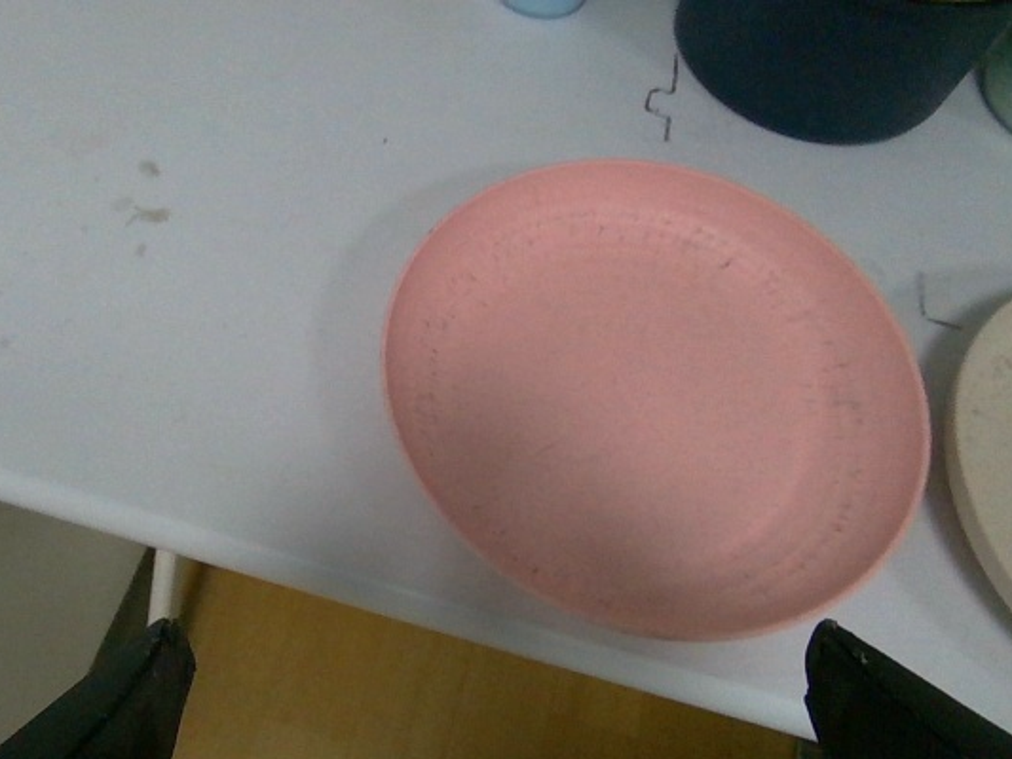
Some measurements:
<question>Judging by the image, how wide do you think the pink plate is? In mm, please. No need to be exact. Return JSON.</question>
<answer>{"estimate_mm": 221}</answer>
<question>depth of the pink plate
In mm, please. No need to be exact. Return JSON.</question>
<answer>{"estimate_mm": 337}</answer>
